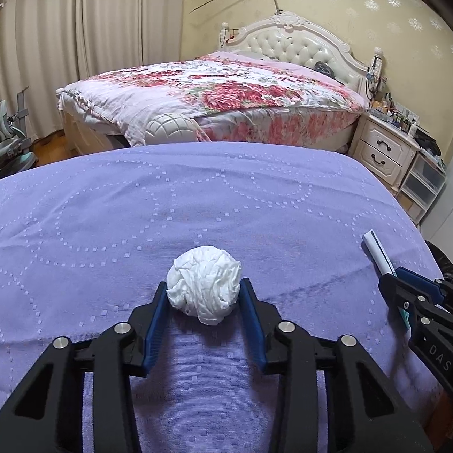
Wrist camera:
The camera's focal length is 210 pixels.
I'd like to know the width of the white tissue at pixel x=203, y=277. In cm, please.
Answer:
3.9 centimetres
